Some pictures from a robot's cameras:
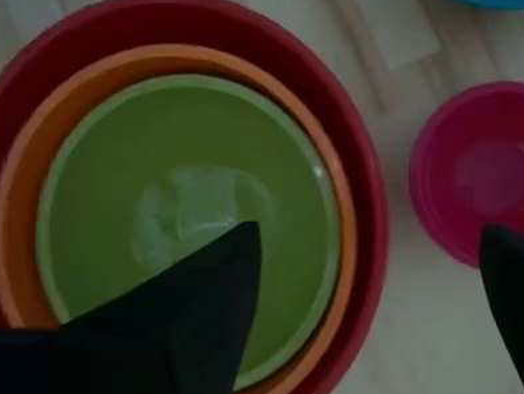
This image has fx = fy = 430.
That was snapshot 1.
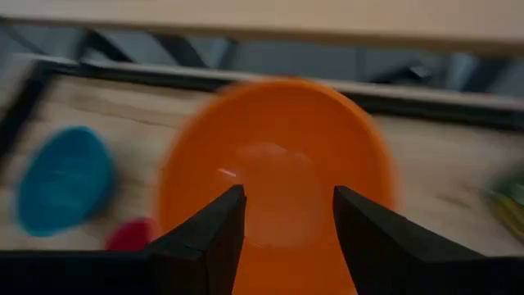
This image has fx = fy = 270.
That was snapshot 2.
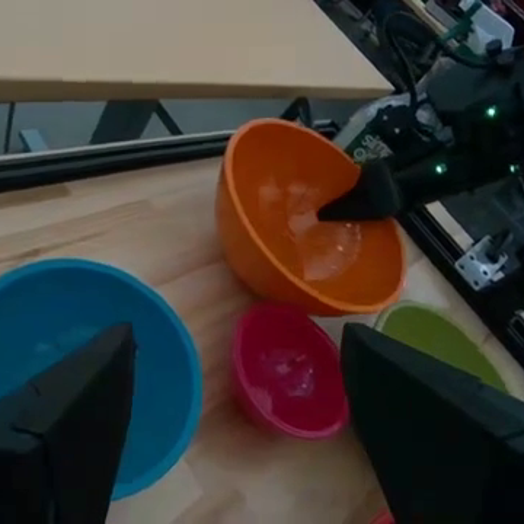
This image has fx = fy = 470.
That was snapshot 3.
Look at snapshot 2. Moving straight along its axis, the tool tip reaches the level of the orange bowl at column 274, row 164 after 193 mm.
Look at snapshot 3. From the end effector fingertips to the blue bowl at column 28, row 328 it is 244 mm.
